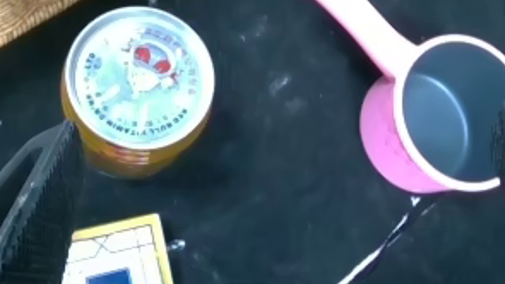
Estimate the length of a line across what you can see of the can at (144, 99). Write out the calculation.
Physical size ≈ 6.6 cm
Opposite edges: (104, 13), (172, 159)
Size in pixels = √((172 − 104)² + (159 − 13)²) = 161 px
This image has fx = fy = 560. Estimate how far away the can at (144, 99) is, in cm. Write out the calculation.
Depth = focal length × physical size / size in pixels = 560 × 6.6 / 161 = 23.0 cm
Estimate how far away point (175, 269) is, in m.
0.297
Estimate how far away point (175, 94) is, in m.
0.227
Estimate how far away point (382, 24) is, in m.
0.290
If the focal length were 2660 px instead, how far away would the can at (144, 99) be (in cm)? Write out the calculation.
Depth = focal length × physical size / size in pixels = 2660 × 6.6 / 161 = 109.0 cm
